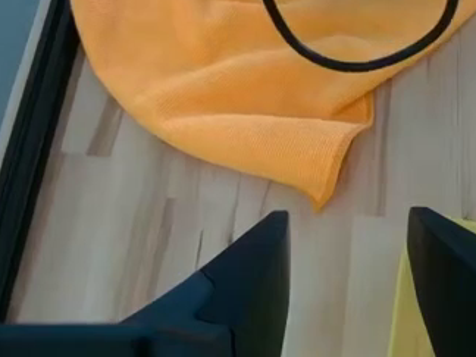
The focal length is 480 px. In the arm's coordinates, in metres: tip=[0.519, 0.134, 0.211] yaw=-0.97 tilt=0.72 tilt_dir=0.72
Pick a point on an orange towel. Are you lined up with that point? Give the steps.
Orange towel: pixel (199, 68)
Going straight down, the gripper lands at: (354, 293)
Error right in the picture ~ -0.107 m
Error up in the picture ~ 0.157 m
Picture right, in the arm's axes = (cos(yaw), sin(yaw)) = (cos(-0.97), sin(-0.97)) = (0.565, -0.825)
Picture up, in the arm's axes = (-sin(yaw), cos(yaw)) = (0.825, 0.565)
Move = error right * picture right + error up * picture up = -0.107 * (0.565, -0.825) + 0.157 * (0.825, 0.565) = (0.069, 0.177) m
Goal = tip + move = (0.519, 0.134) + (0.069, 0.177) = (0.588, 0.311) m
Length of the move = sqrt(0.069**2 + 0.177**2) = 0.190 m
Lined up (within 0.02 m)? 0.190 >= 0.02, so no
